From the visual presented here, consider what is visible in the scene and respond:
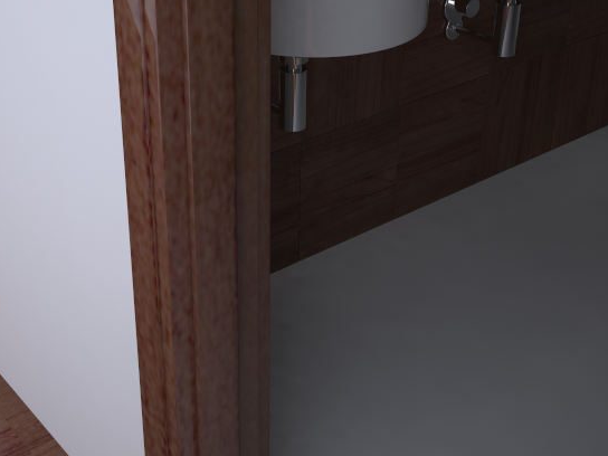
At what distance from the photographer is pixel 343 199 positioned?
94.3 inches

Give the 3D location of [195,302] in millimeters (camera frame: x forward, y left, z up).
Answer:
(1191, 131, -89)

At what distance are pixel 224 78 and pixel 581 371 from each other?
1262mm

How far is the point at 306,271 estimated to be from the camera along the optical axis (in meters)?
2.35

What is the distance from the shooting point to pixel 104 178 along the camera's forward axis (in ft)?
4.33

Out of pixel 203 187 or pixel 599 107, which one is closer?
pixel 203 187

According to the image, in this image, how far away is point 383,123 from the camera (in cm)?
238

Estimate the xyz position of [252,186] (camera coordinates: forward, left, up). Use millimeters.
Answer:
(1211, 64, 51)

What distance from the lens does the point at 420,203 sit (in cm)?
261

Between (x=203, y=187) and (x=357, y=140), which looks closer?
(x=203, y=187)

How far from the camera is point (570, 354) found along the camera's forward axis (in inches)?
83.1

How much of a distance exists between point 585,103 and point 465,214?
62 centimetres

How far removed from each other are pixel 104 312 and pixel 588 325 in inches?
45.8

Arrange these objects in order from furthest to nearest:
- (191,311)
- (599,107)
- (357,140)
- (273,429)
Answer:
(599,107)
(357,140)
(273,429)
(191,311)

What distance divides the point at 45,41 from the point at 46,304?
507 millimetres

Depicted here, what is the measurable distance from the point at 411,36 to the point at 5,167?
720 mm

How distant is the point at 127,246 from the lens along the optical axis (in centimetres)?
133

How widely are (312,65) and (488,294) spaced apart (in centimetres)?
65

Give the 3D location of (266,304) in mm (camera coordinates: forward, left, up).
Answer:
(1324, 50, -101)

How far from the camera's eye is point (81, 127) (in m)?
1.33

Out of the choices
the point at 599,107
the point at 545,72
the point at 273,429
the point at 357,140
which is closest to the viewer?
the point at 273,429

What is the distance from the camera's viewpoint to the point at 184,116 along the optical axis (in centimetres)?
107

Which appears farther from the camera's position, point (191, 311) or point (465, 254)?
point (465, 254)
